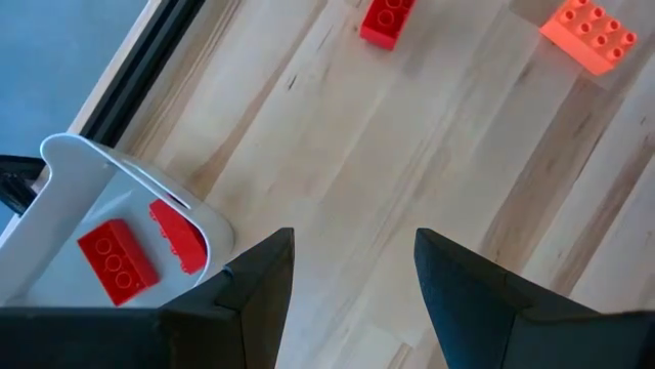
Question: If the camera panned right, would the red block located at (121,265)'s distance from the centre of the view grow?
Answer: Yes.

Question: Should I tell a person facing the camera to turn to their left from the red block located at (121,265) to find the small orange rectangular plastic brick located at (590,35)?
Answer: Yes.

Question: Discarding the one that sits lower in the picture, which of the small orange rectangular plastic brick located at (590,35) or the red block located at (121,265) is kept?
Answer: The small orange rectangular plastic brick.

Question: If the camera pans right, does the small orange rectangular plastic brick located at (590,35) leave the frame later or earlier than whatever is at the centre right now?
Answer: Later.

Question: In standard image coordinates, where y grows downward, which of the red block located at (121,265) or the small orange rectangular plastic brick located at (590,35) has the smaller y value?
Answer: The small orange rectangular plastic brick.

